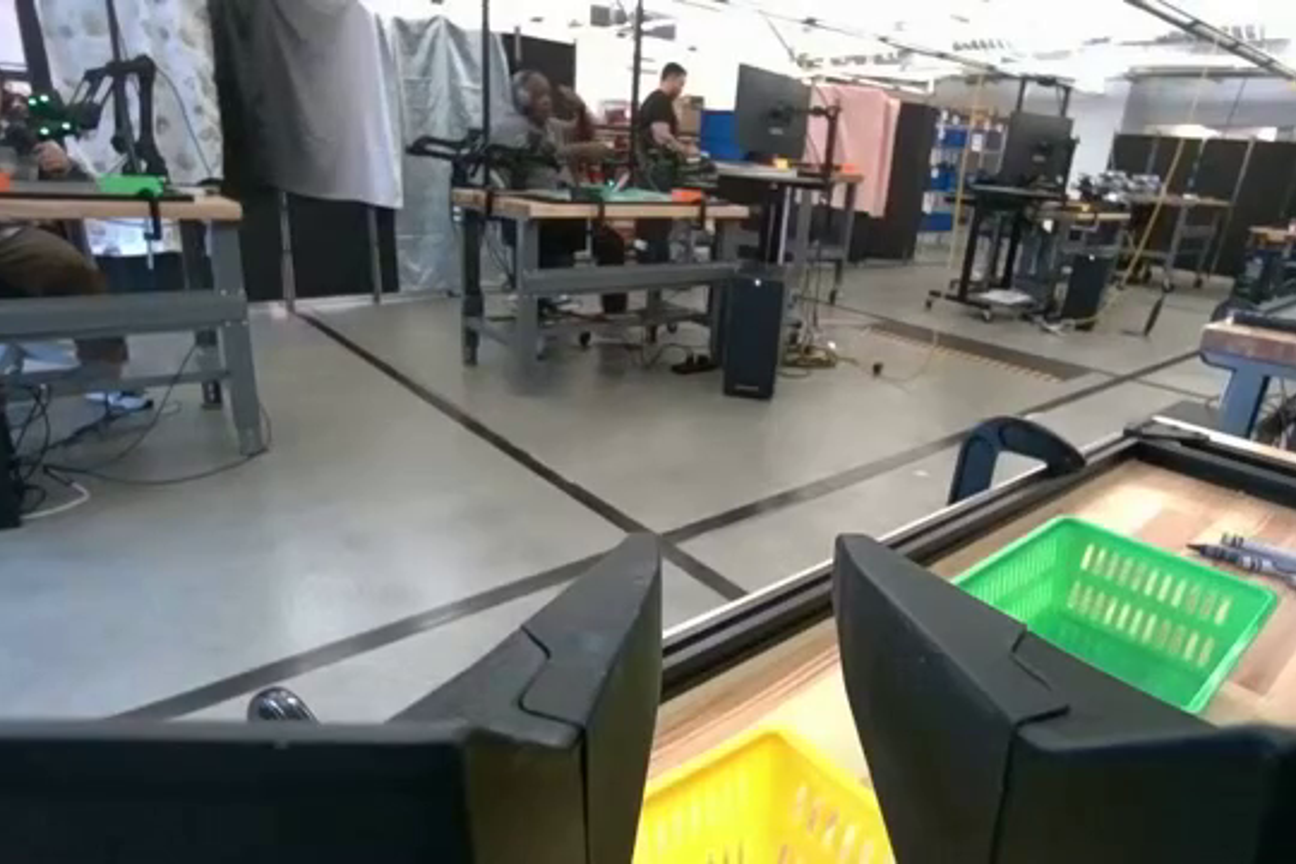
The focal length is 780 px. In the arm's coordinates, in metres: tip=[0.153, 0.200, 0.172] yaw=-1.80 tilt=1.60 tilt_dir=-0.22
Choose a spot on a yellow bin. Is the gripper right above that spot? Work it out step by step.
Yellow bin: pixel (759, 802)
Going straight down, the gripper lands: below the image
Error right in the image: about 0.021 m
Error up in the image: about 0.113 m
Image right, in the arm's axes = (cos(yaw), sin(yaw)) = (cos(-1.80), sin(-1.80)) = (-0.227, -0.974)
Image up, in the arm's axes = (-sin(yaw), cos(yaw)) = (0.974, -0.227)
Move = error right * image right + error up * image up = 0.021 * (-0.227, -0.974) + 0.113 * (0.974, -0.227) = (0.105, -0.046) m
Goal = tip + move = (0.153, 0.200) + (0.105, -0.046) = (0.258, 0.154) m
Distance to move = sqrt(0.105^2 + (-0.046)^2) = 0.115 m
Lined up (within 0.02 m)? 0.115 >= 0.02, so no
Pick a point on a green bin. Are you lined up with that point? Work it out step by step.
Green bin: pixel (1126, 603)
Going straight down, the gripper lands: below the image
Error right in the image: about 0.246 m
Error up in the image: about 0.289 m
Image right, in the arm's axes = (cos(yaw), sin(yaw)) = (cos(-1.80), sin(-1.80)) = (-0.227, -0.974)
Image up, in the arm's axes = (-sin(yaw), cos(yaw)) = (0.974, -0.227)
Move = error right * image right + error up * image up = 0.246 * (-0.227, -0.974) + 0.289 * (0.974, -0.227) = (0.226, -0.305) m
Goal = tip + move = (0.153, 0.200) + (0.226, -0.305) = (0.379, -0.105) m
Distance to move = sqrt(0.226^2 + (-0.305)^2) = 0.380 m
Lined up (within 0.02 m)? 0.380 >= 0.02, so no
